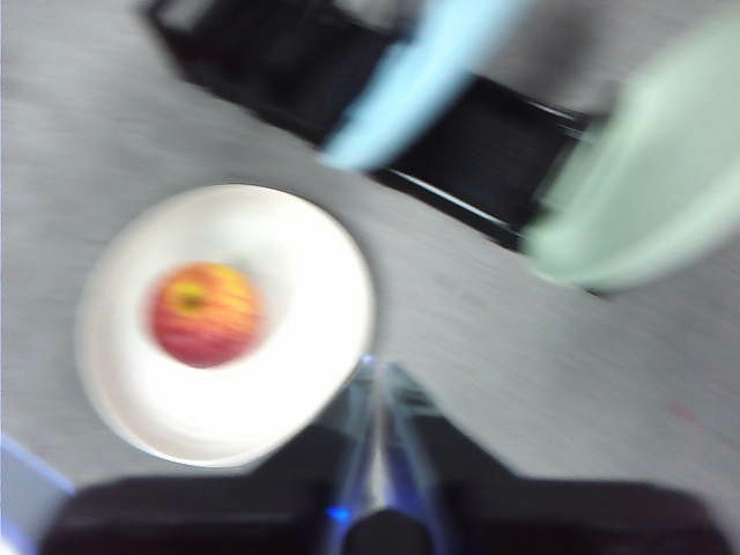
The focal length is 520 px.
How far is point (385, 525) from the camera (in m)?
0.081
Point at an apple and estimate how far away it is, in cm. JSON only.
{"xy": [206, 315], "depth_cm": 32.6}
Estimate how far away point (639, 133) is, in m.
0.333
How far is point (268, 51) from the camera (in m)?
0.366
